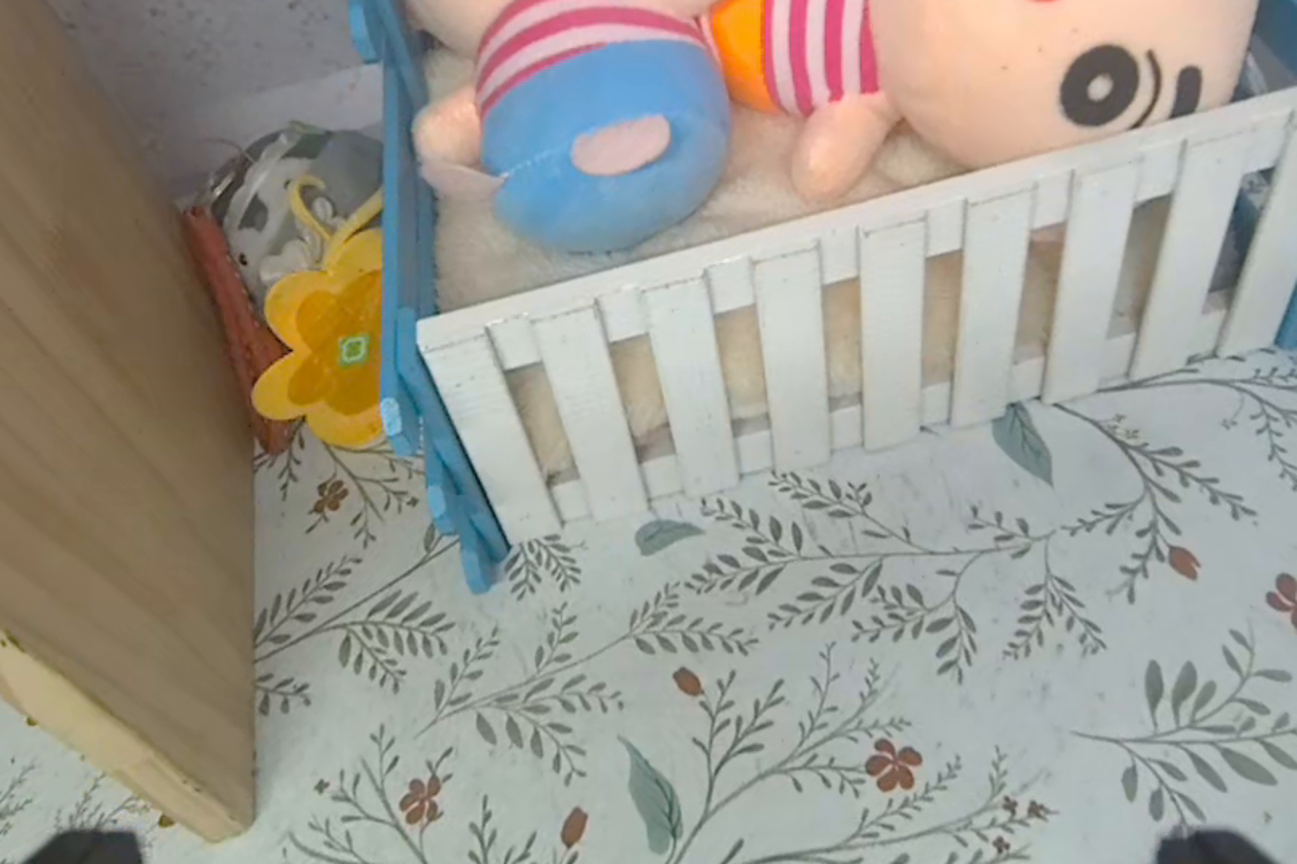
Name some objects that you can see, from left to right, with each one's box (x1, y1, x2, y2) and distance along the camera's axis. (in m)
- yellow flower toy: [253, 184, 383, 448], 0.384 m
- wooden board: [421, 319, 559, 543], 0.310 m
- wooden board: [535, 309, 646, 519], 0.311 m
- wooden board: [643, 279, 738, 492], 0.311 m
- wooden board: [752, 245, 831, 469], 0.315 m

